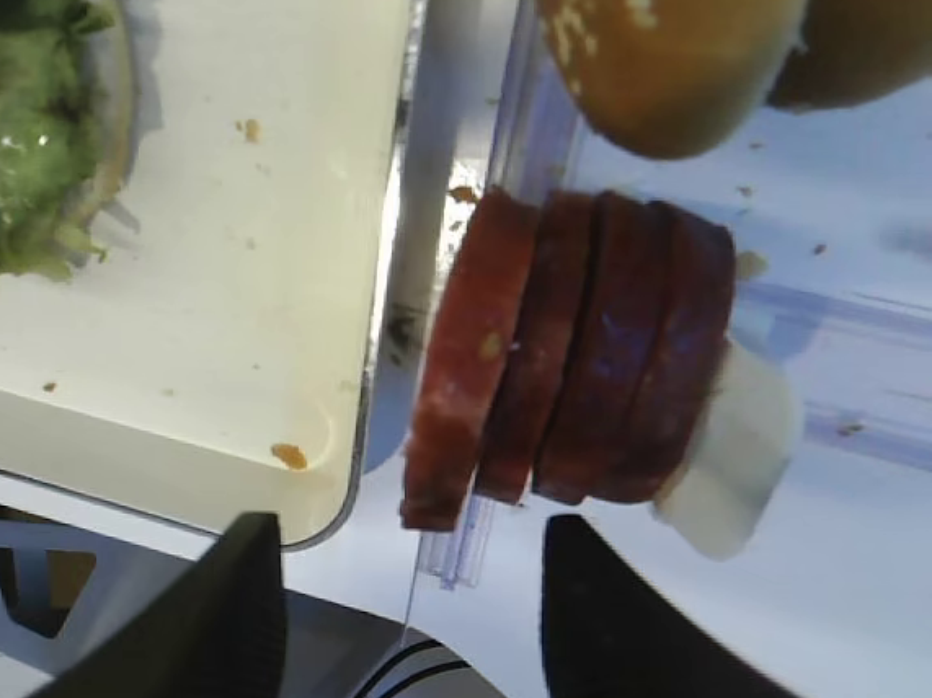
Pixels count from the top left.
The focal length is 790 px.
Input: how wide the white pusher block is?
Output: Approximately 1.6 cm
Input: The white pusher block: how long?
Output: Approximately 3.7 cm
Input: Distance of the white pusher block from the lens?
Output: Approximately 13.8 cm
